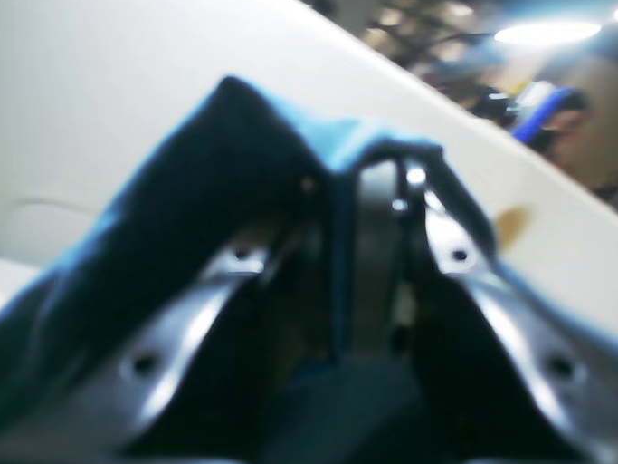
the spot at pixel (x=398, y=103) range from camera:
25.4 in.
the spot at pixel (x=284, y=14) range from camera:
21.9 in.
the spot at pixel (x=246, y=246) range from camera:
3.7 in.
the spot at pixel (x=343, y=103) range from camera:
24.7 in.
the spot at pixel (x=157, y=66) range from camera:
21.9 in.
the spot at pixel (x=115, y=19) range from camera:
20.6 in.
